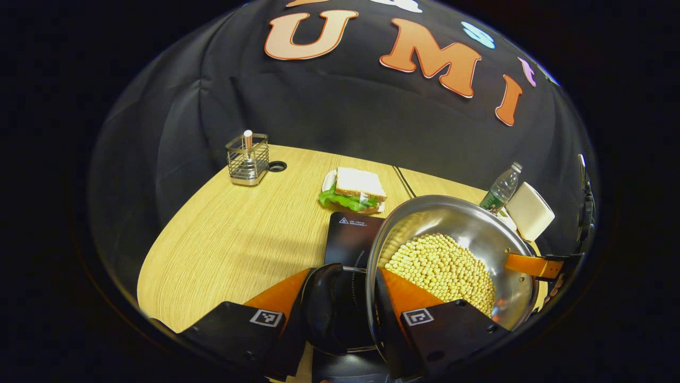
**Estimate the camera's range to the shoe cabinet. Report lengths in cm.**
No shoe cabinet in view, so I can't say.

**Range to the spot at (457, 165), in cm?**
about 56.7 cm

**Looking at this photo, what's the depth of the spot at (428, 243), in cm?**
about 21.5 cm

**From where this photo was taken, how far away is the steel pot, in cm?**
about 22.5 cm

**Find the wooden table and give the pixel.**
(234, 245)

